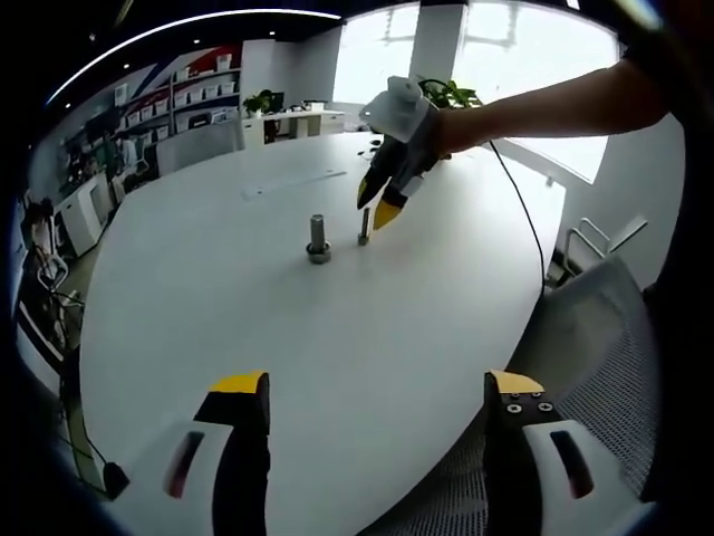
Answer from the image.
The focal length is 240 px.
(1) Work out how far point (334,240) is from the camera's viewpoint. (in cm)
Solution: The depth is 37.2cm.
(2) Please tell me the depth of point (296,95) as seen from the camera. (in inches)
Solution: 144.4in, roughly.
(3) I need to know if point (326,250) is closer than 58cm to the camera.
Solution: Yes
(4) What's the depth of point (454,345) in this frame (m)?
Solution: It's 0.245m away.
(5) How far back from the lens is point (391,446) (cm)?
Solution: Somewhere near 16.1cm.
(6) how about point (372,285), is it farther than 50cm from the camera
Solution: No
